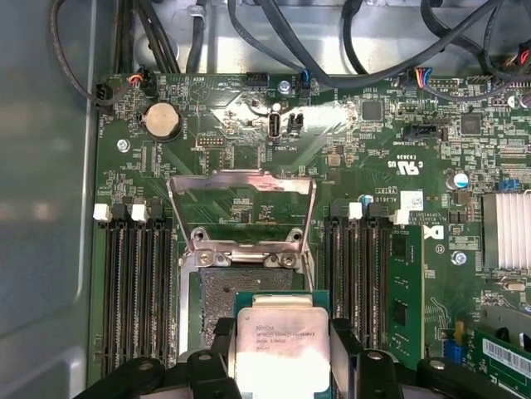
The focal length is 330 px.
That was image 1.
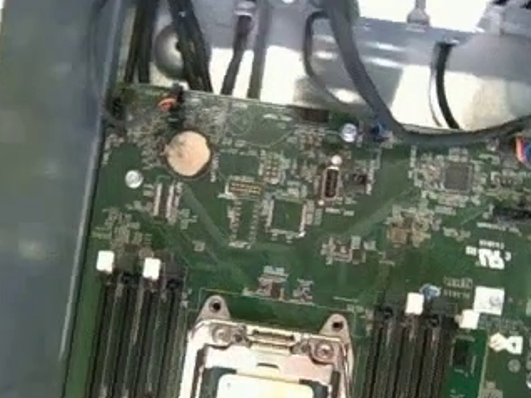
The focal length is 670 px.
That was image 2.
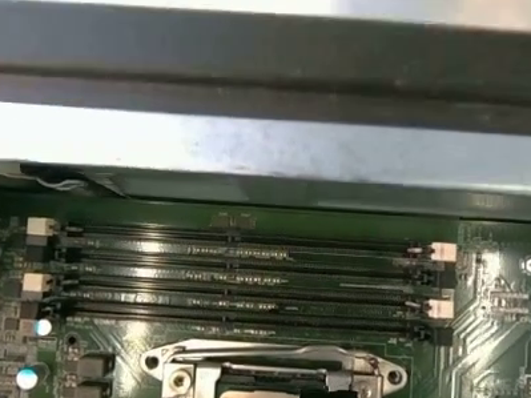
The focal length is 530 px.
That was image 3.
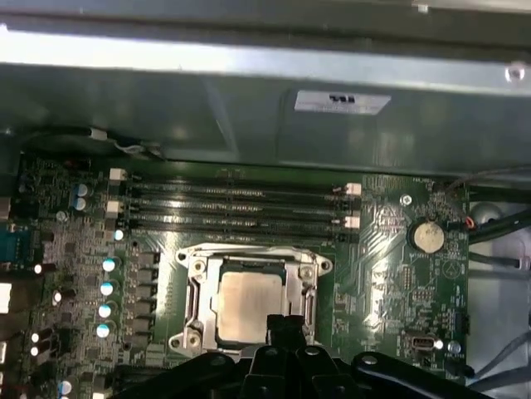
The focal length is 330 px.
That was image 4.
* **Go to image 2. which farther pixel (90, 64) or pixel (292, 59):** pixel (292, 59)
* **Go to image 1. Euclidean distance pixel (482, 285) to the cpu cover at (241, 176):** 15 cm
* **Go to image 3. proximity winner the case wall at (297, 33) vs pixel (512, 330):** the case wall at (297, 33)
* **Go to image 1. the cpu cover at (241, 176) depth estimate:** 19 cm
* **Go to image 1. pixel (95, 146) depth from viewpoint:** 19 cm
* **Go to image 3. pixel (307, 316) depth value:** 20 cm
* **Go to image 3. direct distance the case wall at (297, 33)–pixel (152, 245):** 16 cm
